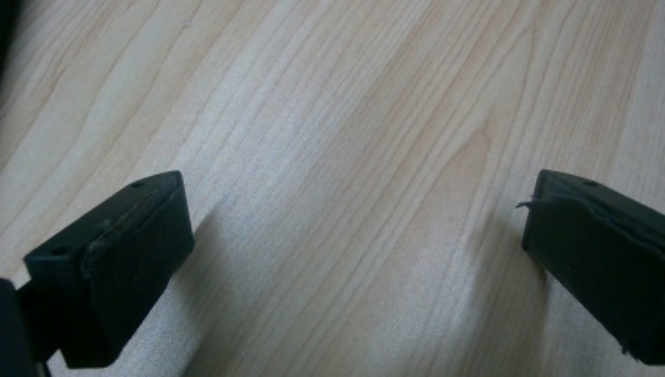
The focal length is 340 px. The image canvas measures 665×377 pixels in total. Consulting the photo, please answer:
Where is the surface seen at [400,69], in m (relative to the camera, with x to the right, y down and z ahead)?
(0.024, -0.042, 0.120)

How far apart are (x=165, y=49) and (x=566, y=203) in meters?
0.13

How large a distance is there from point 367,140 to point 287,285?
0.05 metres

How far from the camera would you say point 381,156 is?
0.11m

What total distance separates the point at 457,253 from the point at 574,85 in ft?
0.25

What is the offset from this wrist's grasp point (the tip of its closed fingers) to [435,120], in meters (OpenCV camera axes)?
(0.024, -0.025, 0.001)

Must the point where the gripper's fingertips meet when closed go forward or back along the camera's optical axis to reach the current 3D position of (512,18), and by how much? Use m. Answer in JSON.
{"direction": "forward", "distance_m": 0.019}

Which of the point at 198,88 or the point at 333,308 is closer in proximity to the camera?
the point at 333,308

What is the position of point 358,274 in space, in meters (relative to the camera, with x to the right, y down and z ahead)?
(0.007, 0.023, 0.093)

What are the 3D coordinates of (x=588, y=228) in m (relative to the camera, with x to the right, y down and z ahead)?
(0.051, 0.008, 0.067)

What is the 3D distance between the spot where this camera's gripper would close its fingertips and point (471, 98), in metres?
0.05

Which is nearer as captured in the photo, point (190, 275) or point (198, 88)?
point (190, 275)

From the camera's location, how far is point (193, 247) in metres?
0.10

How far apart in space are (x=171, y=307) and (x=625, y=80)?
16.5cm

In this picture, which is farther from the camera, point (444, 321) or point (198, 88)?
point (198, 88)

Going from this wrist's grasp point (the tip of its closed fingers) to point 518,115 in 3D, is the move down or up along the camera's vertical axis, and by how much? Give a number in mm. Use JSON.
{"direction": "up", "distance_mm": 26}

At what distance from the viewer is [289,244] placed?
0.10 meters

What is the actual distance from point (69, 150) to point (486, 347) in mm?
135

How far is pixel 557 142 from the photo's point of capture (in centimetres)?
11.0

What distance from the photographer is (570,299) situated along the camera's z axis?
0.09 metres

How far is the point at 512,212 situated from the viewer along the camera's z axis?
0.10 metres

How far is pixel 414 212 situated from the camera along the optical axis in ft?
0.33

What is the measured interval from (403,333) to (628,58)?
129mm

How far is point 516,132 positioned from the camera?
0.11 meters

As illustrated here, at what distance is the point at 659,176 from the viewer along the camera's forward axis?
107 mm
